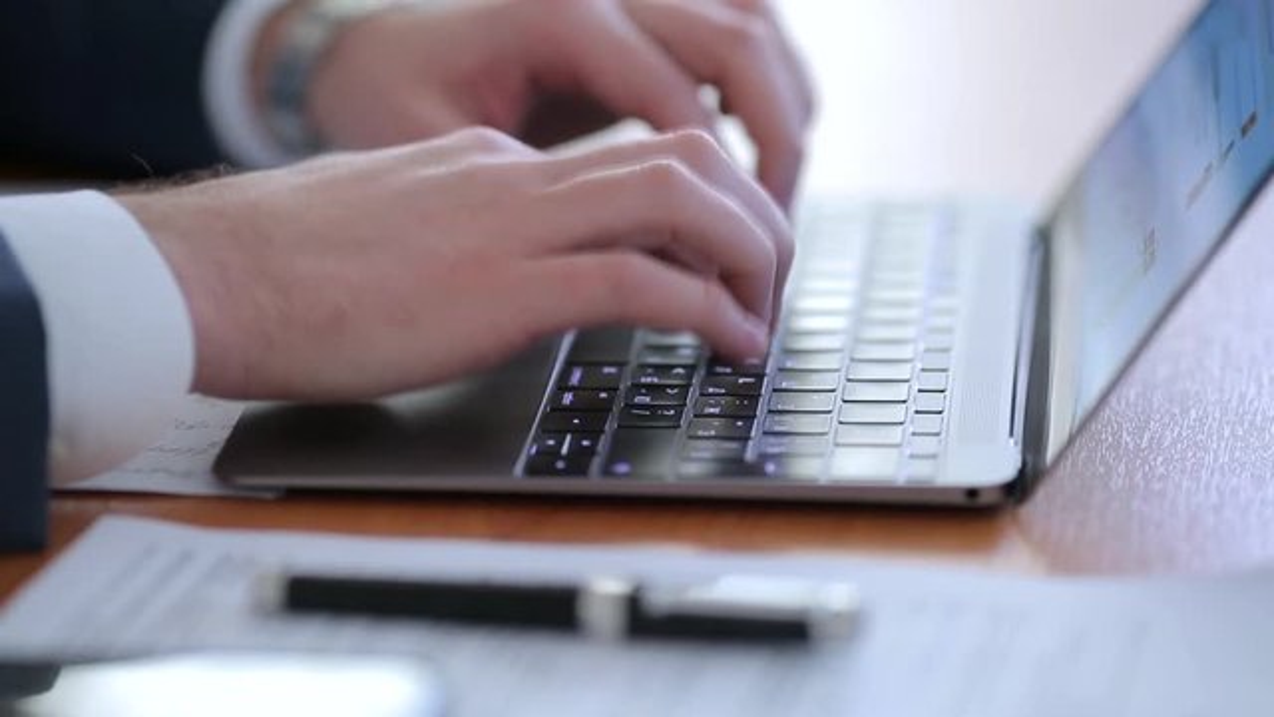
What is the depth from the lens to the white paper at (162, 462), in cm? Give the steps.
Edge pixels: (67, 487), (277, 496)
Actual size across the view ≈ 5.4 cm
Size in pixels = √((277 - 67)² + (496 - 487)²) = 210 px
Focal length ≈ 3410 px
Distance = focal length × actual size / size in pixels = 3410 × 5.4 / 210 = 87.7 cm
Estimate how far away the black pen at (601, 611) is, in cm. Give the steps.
Edge pixels: (273, 604), (859, 608)
Actual size across the view ≈ 13.2 cm
Size in pixels = √((859 - 273)² + (608 - 604)²) = 586 px
Distance = focal length × actual size / size in pixels = 3410 × 13.2 / 586 = 76.8 cm
